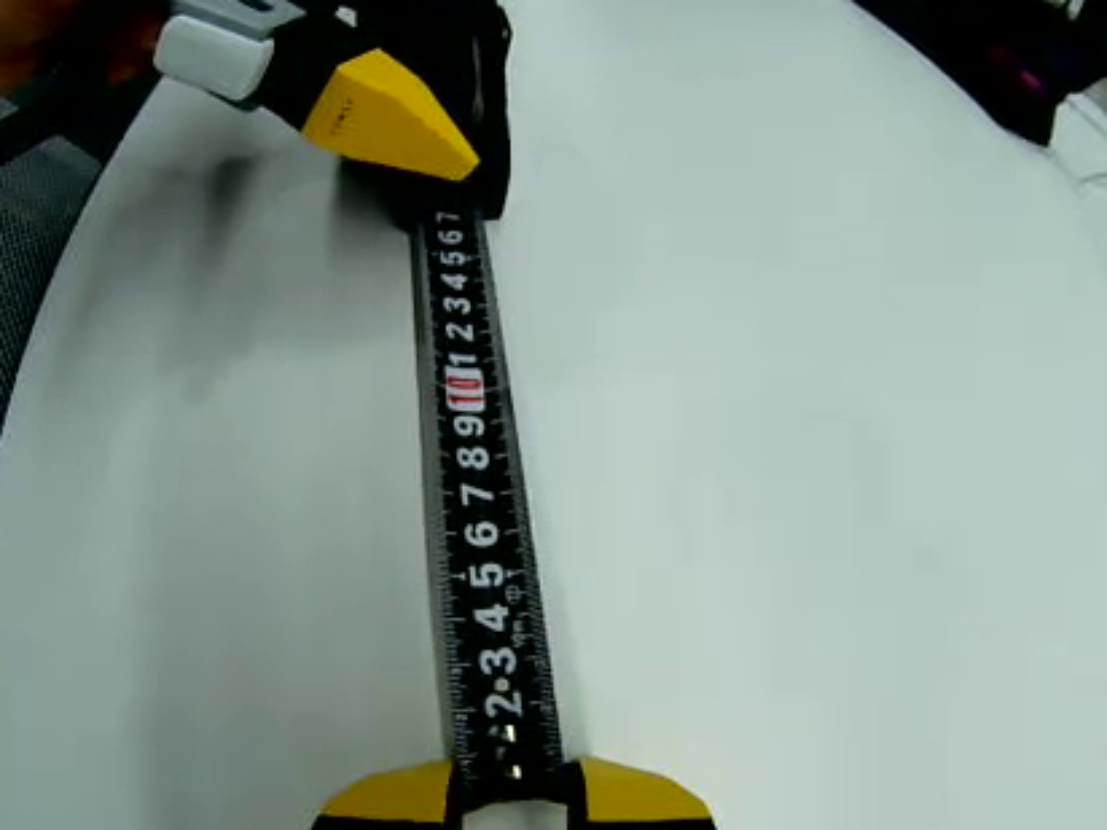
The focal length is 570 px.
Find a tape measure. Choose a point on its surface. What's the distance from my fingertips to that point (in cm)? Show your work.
Where the fingertips would meet: at (534, 738), depth ≈ 12.5 cm
Tape measure: at (490, 621), depth ≈ 11.6 cm
Forward = object depth − fingertip depth = 11.6 − 12.5 = -0.9 cm
Right of the fingertips ≈ -1.0 cm
Down from the fingertips ≈ -3.2 cm
Distance = √(forward² + right² + down²) = √((-0.9)² + (-1.0)² + (-3.2)²) = 3.5 cm
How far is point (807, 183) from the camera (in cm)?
18.3
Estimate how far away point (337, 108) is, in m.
0.128
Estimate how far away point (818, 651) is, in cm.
13.0
